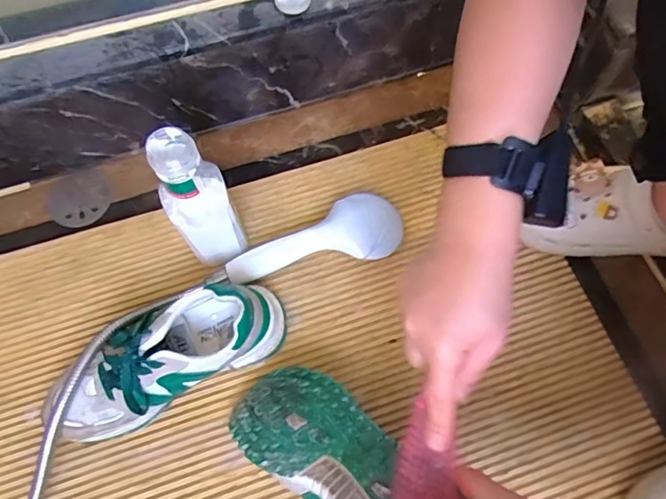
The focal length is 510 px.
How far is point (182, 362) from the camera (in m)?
0.454
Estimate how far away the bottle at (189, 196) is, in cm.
50.8
